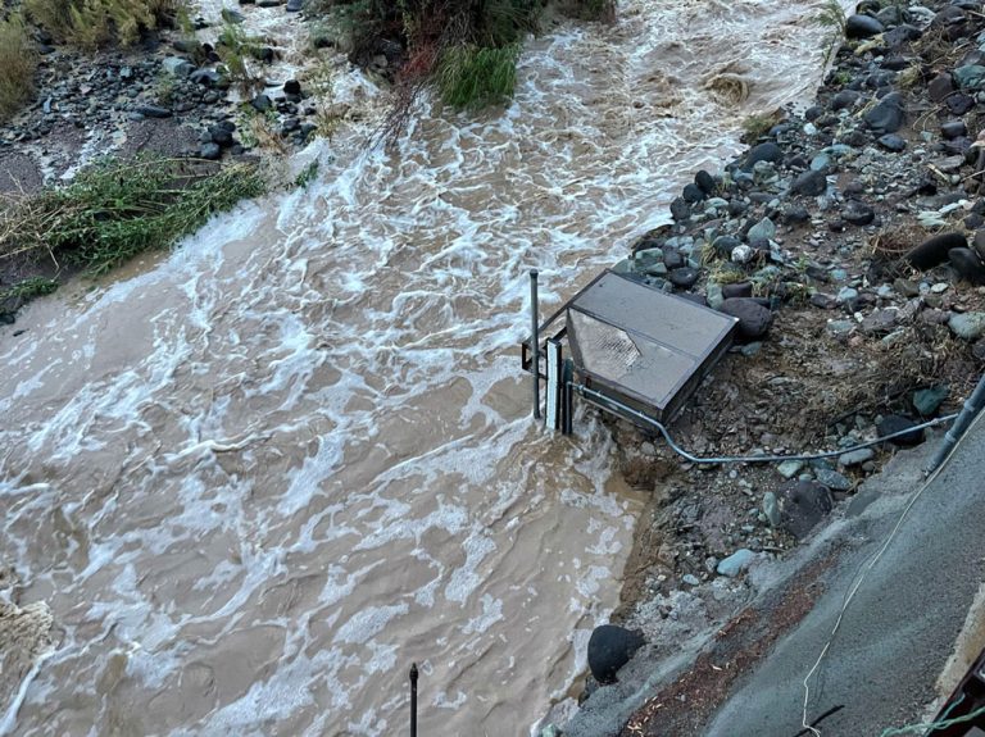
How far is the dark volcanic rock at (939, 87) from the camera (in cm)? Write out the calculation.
Endpoints: (940, 73), (940, 102)
Actual span ~ 22.3 cm
Span in the image = 102 - 73 = 29 px
Focal length ~ 720 px
Distance from the camera = focal length * actual span / span in the image = 720 * 22.3 / 29 = 553.7 cm
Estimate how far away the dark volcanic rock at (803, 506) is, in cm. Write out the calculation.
Endpoints: (799, 480), (799, 539)
Actual span ~ 27.8 cm
Span in the image = 539 - 480 = 59 px
Distance from the camera = focal length * actual span / span in the image = 720 * 27.8 / 59 = 339.3 cm
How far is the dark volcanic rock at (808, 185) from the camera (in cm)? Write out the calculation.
Endpoints: (790, 185), (827, 185)
Actual span ~ 26.2 cm
Span in the image = 827 - 790 = 37 px
Distance from the camera = focal length * actual span / span in the image = 720 * 26.2 / 37 = 509.8 cm
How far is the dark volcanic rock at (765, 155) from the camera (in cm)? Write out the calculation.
Endpoints: (742, 167), (782, 155)
Actual span ~ 33.9 cm
Span in the image = sqrt((782 - 742)**2 + (167 - 155)**2) = 42 px
Distance from the camera = focal length * actual span / span in the image = 720 * 33.9 / 42 = 581.1 cm
